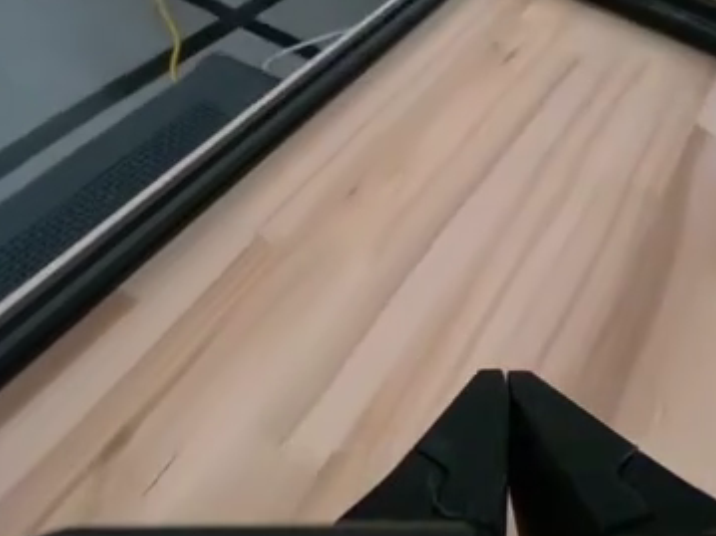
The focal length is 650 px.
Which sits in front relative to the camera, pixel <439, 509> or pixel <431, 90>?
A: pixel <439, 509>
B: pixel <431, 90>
A
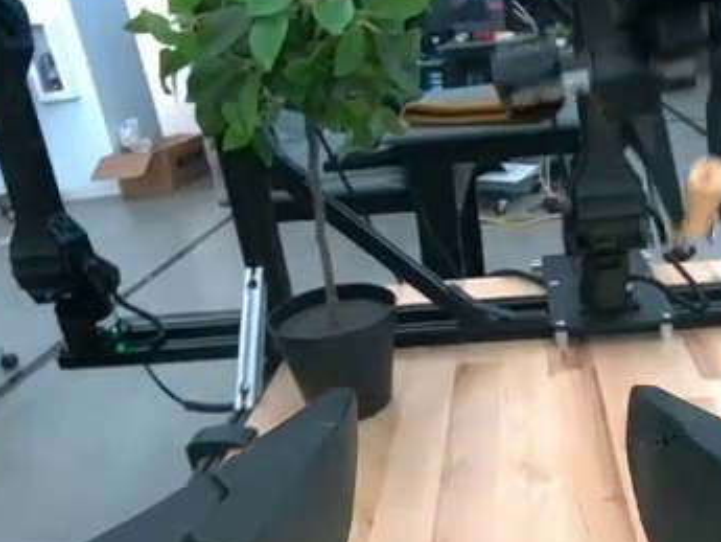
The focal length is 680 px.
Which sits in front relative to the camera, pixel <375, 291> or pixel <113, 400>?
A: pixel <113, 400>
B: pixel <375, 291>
B
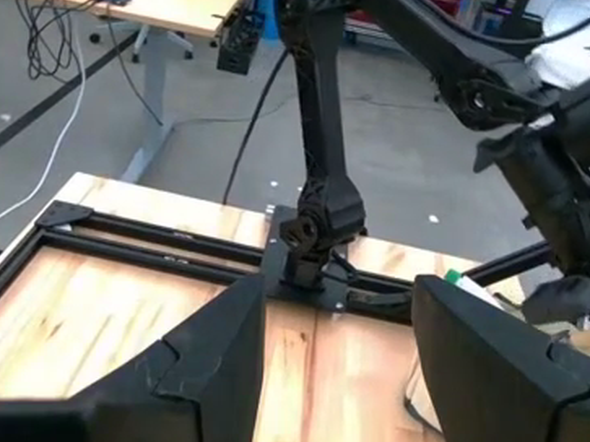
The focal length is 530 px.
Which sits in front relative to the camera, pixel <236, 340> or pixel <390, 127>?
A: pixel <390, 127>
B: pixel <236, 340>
B
